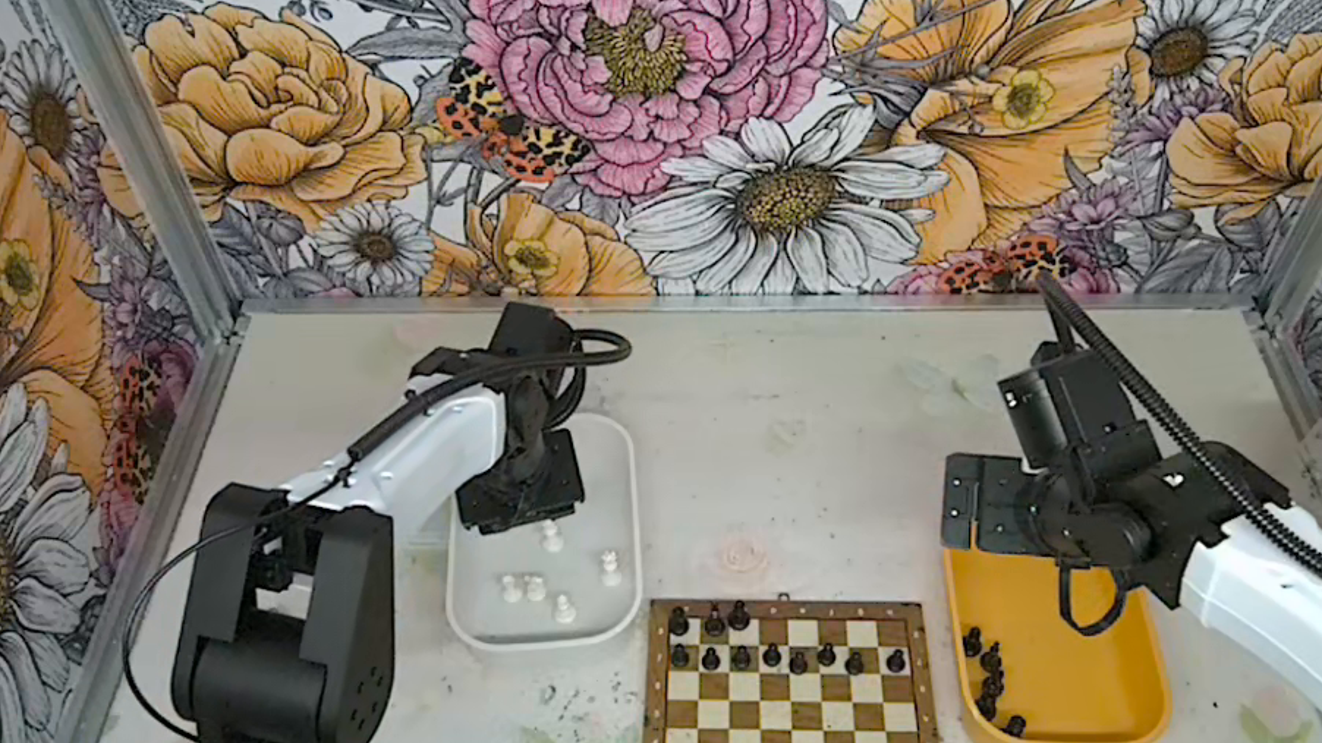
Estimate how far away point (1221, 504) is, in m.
0.571
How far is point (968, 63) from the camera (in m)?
1.068
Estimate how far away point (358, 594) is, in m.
0.543
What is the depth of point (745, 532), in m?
1.055
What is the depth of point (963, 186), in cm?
117.6
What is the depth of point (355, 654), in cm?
54.4
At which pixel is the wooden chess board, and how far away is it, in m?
(752, 702), 0.923 m
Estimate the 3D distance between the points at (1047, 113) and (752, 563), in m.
0.534
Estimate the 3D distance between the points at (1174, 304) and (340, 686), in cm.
107.9
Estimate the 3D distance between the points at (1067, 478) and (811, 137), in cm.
57.8
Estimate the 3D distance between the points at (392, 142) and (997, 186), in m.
0.629
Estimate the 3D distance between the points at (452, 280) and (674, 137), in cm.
32.7
